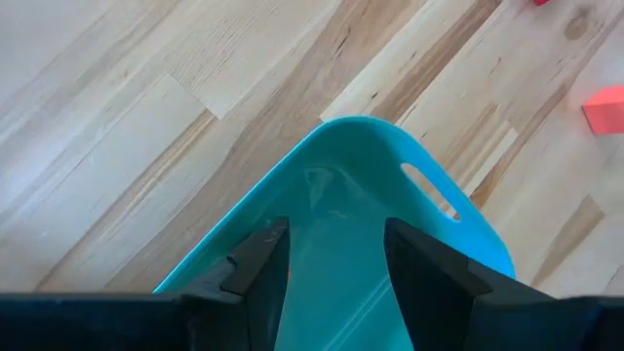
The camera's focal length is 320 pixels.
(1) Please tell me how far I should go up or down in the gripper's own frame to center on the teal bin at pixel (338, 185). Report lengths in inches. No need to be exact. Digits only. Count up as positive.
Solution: -1
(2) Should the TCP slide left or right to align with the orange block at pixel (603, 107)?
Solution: right
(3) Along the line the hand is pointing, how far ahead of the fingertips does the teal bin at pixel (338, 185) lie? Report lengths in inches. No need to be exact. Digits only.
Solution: 4
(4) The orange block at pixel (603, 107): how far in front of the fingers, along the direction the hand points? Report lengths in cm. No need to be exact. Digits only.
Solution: 17
